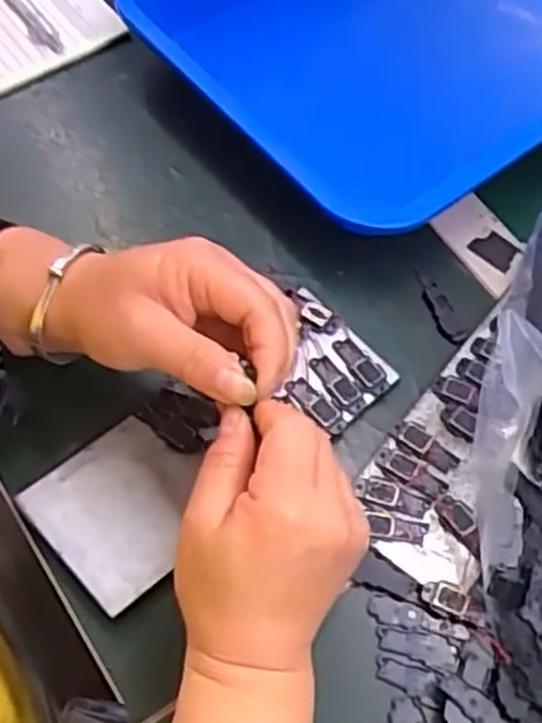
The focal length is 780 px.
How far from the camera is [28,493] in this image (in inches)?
15.62

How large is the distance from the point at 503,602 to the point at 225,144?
0.35 meters

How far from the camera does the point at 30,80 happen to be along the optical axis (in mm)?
556

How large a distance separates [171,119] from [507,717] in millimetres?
430

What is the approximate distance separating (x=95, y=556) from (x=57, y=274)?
137 millimetres

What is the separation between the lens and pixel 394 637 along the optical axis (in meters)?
0.37

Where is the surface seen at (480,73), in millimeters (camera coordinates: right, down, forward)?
(163, -222, 618)

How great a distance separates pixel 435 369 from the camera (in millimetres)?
445

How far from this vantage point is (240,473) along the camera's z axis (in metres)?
0.33

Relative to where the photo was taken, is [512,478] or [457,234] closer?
[512,478]

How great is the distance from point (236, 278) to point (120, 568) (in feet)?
0.50

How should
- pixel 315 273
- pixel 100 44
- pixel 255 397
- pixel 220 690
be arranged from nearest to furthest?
pixel 220 690 → pixel 255 397 → pixel 315 273 → pixel 100 44

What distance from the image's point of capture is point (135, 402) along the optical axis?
16.88 inches

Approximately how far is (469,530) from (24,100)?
406 mm

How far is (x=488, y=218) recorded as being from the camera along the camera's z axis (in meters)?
0.51

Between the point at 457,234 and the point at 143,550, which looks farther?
the point at 457,234

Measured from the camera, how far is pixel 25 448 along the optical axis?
415 millimetres

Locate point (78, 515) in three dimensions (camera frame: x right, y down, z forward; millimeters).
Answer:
(-96, 77, 394)

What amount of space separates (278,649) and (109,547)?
0.12 m

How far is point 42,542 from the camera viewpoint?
1.278 feet

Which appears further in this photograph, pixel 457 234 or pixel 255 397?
pixel 457 234

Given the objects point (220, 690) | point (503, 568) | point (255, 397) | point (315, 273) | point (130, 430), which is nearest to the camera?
point (220, 690)

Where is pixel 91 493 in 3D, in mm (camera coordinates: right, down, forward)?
(-92, 68, 402)
